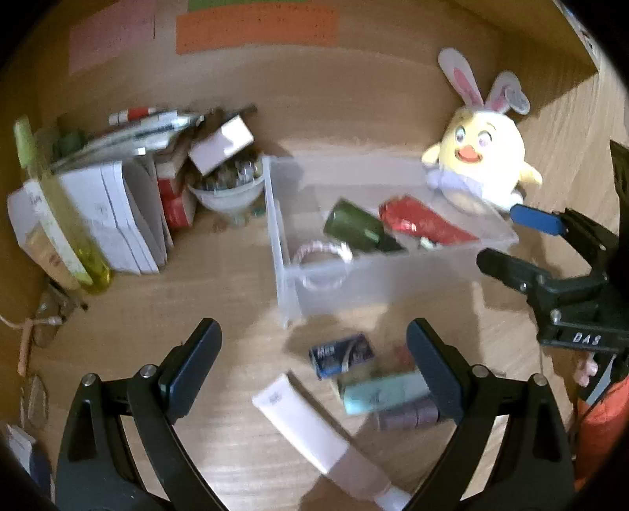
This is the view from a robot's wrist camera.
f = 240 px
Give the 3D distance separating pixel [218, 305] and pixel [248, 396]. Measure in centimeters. Best guess: 9.1 centimeters.
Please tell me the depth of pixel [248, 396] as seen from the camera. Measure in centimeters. That's 15.8 centimeters.
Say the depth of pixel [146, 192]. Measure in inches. Maybe 7.6 inches.
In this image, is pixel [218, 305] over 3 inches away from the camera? yes
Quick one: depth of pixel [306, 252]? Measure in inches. I'd say 10.1 inches.
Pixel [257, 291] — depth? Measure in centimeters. Looks like 22.7 centimeters.
